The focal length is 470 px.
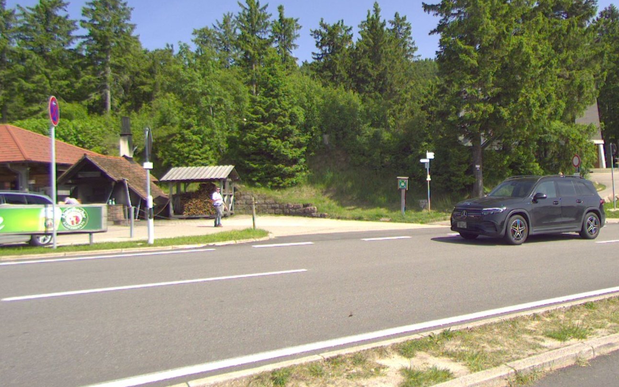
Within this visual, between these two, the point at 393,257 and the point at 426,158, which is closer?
the point at 393,257

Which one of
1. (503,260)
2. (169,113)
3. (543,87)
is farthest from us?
(169,113)

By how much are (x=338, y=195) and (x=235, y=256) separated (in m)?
19.4

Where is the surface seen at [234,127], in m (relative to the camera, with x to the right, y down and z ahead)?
(-4.62, -4.03, 30.56)

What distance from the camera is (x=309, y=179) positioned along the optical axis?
29966 millimetres

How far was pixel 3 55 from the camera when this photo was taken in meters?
59.4

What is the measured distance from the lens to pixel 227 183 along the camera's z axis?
28.5 metres

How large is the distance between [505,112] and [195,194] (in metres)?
17.2

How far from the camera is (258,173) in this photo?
99.7ft

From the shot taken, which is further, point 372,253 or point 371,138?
point 371,138

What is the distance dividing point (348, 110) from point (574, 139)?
47.9 feet

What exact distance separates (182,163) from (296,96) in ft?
30.6

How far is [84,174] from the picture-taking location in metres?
28.3

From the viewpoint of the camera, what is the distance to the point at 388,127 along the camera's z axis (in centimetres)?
3458

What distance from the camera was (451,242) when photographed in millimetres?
10544

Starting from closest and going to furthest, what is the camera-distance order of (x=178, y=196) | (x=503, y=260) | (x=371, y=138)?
(x=503, y=260)
(x=178, y=196)
(x=371, y=138)

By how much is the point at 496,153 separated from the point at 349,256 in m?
20.1

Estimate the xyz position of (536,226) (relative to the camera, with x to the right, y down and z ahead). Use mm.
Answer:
(5636, 790, 11214)

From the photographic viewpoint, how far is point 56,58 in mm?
59906

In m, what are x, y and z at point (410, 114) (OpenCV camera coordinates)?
(6.79, -5.11, 31.17)

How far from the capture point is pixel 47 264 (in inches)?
330

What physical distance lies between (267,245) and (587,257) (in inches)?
253

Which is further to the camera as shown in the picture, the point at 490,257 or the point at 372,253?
the point at 372,253
